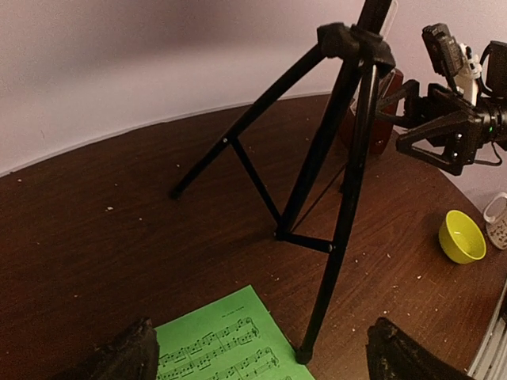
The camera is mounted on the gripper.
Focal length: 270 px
Prompt: which direction should the robot hand go, and how much, to face the green sheet at [230, 340] straight on
Answer in inches. Answer in JSON. Use signs: + is right and up.
Response: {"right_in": -1.5, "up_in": -7.0}

Prompt: Would a 3 in advance of the TCP along its approach vector fall short of the green sheet at [230, 340]? Answer in JSON.
Response: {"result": true}

